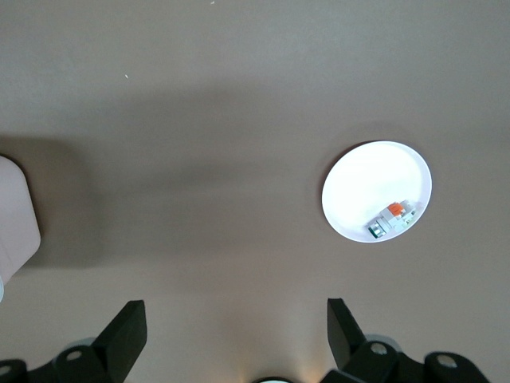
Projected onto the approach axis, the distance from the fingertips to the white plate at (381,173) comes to 367 millimeters.
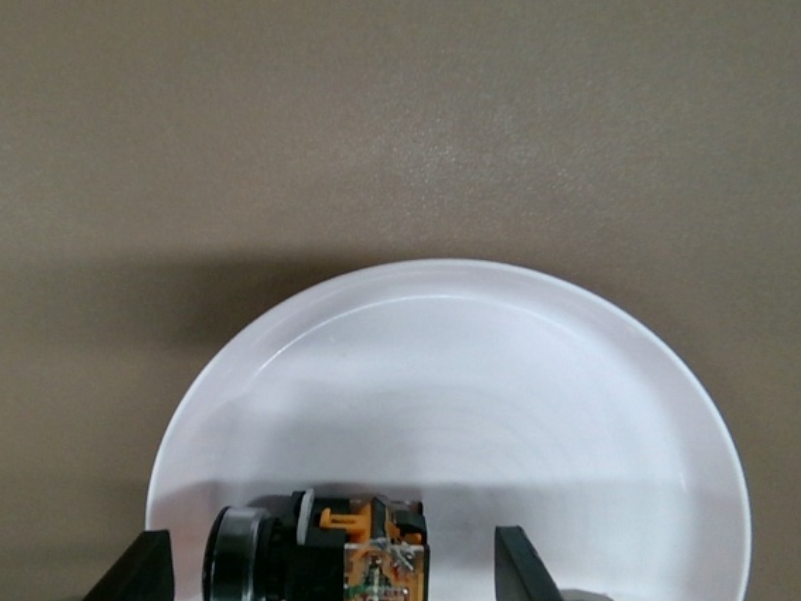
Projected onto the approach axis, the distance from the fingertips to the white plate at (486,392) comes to 15 millimeters.
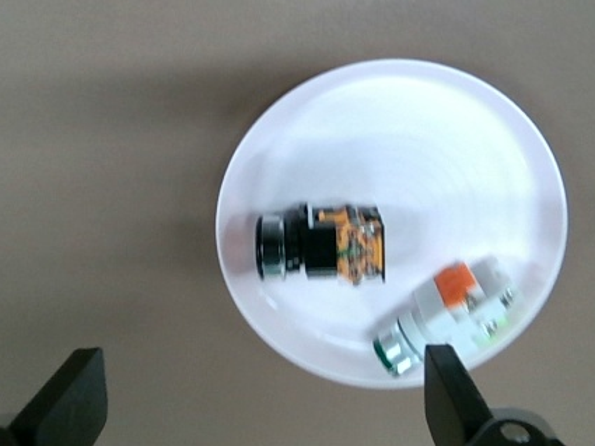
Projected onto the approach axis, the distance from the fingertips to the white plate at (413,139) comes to 133 millimeters.
